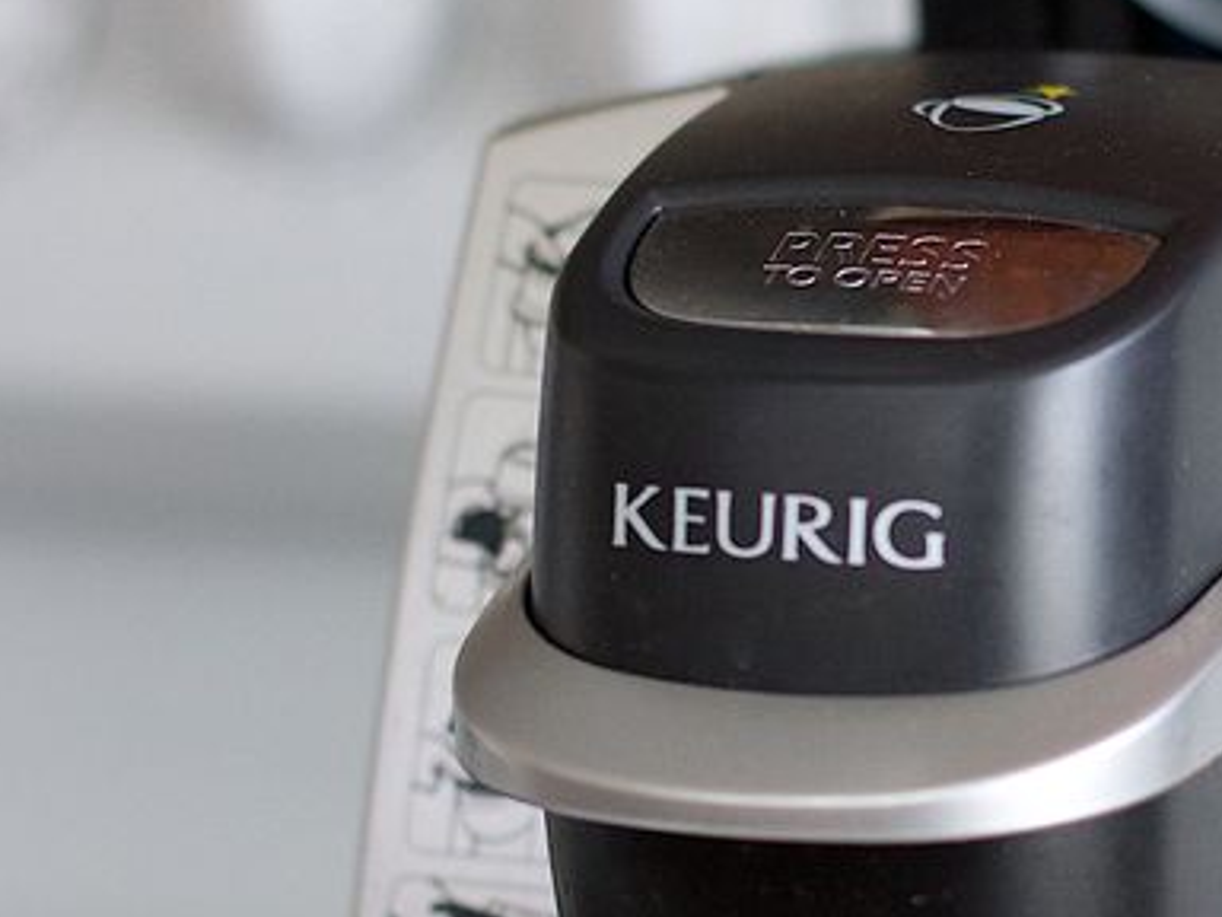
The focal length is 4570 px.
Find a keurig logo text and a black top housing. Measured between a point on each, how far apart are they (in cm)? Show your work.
Keurig logo text: at (778, 526), depth ≈ 67.0 cm
Black top housing: at (959, 425), depth ≈ 66.0 cm
Gap across the image ≈ 3.0 cm
Depth gap = 67.0 − 66.0 = 1.0 cm
Straight-line distance = √(gap across the image² + depth gap²) = √(3.0² + 1.0²) = 3.2 cm
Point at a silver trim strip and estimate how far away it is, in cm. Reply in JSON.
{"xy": [921, 737], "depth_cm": 66.0}
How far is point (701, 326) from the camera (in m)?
0.680
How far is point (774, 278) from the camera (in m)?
0.689
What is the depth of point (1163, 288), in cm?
67.3
